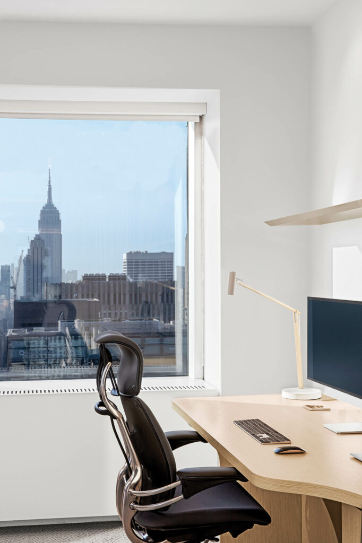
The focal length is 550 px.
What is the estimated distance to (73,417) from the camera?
10.1ft

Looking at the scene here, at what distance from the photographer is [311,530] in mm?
2395

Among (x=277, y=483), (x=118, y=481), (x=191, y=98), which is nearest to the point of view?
(x=277, y=483)

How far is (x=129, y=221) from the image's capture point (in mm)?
3570

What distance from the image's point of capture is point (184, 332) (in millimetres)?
3609

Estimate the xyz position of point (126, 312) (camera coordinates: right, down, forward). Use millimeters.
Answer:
(-351, 262, 3557)

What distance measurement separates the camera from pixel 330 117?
9.65 feet

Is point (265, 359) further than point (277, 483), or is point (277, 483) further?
point (265, 359)

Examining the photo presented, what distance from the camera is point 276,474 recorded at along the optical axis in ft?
5.48

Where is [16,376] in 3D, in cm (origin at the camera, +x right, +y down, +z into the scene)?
(-102, 65, 341)

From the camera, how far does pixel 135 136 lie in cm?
356

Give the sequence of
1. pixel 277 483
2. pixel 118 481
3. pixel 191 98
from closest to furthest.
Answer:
pixel 277 483 → pixel 118 481 → pixel 191 98

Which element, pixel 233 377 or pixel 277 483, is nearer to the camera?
pixel 277 483

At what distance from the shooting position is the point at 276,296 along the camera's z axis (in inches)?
126

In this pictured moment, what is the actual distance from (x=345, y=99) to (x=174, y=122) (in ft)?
3.97

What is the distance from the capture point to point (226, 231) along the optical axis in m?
3.16

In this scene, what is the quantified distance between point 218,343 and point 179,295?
559 mm

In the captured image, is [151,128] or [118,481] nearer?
[118,481]

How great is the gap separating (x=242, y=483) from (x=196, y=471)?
76 centimetres

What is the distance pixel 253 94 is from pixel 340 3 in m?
0.64

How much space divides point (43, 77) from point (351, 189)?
177cm

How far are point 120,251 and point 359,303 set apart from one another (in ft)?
5.96

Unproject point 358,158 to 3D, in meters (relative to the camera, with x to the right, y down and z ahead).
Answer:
(0.85, -0.54, 2.65)
